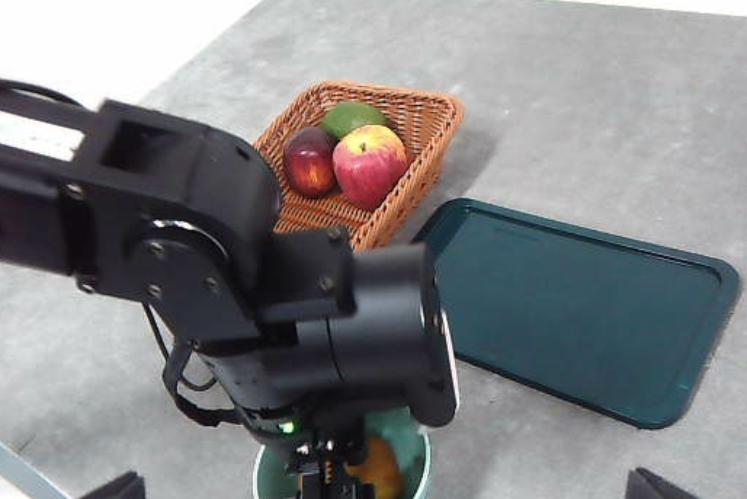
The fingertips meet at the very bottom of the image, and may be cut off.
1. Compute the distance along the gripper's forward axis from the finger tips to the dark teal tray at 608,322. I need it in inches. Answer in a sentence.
The forward offset of the dark teal tray at 608,322 from the gripper's fingertips along the tool axis is 14.7 in.
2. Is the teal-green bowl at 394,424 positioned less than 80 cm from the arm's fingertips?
Yes.
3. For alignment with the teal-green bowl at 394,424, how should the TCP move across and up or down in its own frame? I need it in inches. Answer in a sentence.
Aligning the claw with the teal-green bowl at 394,424 in the end effector's frame takes 0.2 in to the right and 5.8 in down.
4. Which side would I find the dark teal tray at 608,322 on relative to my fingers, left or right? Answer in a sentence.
The lateral correction needed for the dark teal tray at 608,322 is to the right.
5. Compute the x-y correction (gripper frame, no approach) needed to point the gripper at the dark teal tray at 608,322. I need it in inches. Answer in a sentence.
To line the gripper up with the dark teal tray at 608,322 in its own frame, it should move 6.8 in to the right and 4.1 in down.
